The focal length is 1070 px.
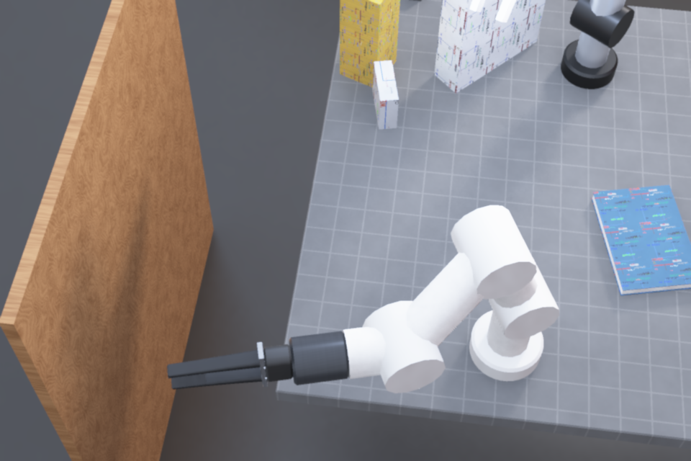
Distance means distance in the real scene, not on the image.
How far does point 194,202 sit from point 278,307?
13.26 inches

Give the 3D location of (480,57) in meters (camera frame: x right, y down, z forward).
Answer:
(0.223, -0.285, 1.773)

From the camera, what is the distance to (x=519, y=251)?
1248 millimetres

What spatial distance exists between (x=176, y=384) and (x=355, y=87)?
70.2 centimetres

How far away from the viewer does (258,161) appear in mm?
2835

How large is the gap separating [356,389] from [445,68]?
0.589 m

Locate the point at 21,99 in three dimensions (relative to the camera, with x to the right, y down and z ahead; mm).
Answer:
(-891, -361, 2952)

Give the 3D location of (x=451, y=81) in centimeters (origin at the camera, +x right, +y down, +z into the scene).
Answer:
(17.7, -24.9, 178.9)

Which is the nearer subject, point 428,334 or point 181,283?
point 428,334

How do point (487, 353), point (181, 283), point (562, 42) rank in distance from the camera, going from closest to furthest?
point (487, 353) → point (562, 42) → point (181, 283)

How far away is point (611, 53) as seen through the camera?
1.807m

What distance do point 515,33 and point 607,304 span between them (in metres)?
0.502

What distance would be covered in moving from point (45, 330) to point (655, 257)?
0.897m

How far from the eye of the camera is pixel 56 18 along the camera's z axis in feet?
10.259

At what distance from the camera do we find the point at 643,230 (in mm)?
1628

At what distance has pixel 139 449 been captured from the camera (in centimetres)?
216.8

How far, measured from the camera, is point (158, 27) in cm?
196.8

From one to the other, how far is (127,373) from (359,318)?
636 millimetres

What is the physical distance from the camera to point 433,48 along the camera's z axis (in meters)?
1.858

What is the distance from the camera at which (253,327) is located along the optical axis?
255.5 centimetres

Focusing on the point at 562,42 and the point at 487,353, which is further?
the point at 562,42

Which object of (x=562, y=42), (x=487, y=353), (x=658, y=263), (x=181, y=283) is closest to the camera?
(x=487, y=353)

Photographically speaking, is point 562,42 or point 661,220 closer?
point 661,220
